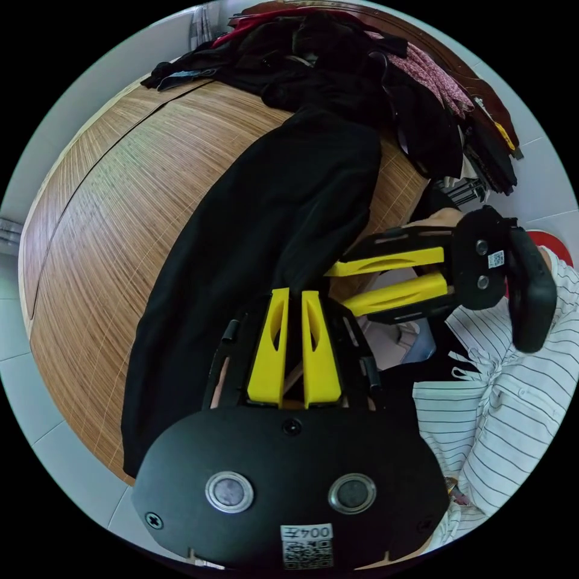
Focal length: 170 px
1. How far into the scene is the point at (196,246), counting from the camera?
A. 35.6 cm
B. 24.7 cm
B. 24.7 cm
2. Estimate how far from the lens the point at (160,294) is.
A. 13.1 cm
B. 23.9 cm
B. 23.9 cm
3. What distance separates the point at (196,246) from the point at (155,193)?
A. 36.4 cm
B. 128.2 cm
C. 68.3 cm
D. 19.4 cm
D. 19.4 cm
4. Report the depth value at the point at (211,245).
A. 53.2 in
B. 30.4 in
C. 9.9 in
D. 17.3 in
C. 9.9 in
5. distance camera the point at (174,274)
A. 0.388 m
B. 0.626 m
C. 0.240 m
C. 0.240 m
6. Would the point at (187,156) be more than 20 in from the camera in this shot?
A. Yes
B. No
B. No
